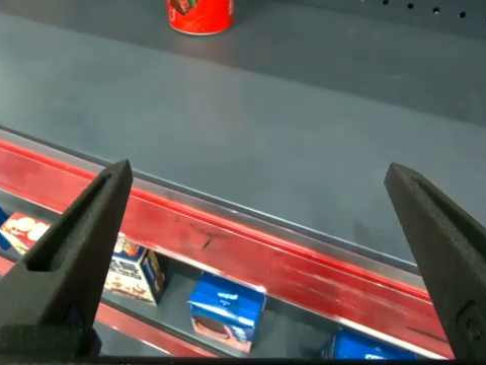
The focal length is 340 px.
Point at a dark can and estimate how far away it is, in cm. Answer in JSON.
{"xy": [199, 16], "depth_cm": 29.7}
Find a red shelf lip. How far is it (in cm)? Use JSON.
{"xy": [377, 304], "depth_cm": 17.2}
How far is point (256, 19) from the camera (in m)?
0.31
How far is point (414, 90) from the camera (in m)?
0.25
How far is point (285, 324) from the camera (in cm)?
51.5
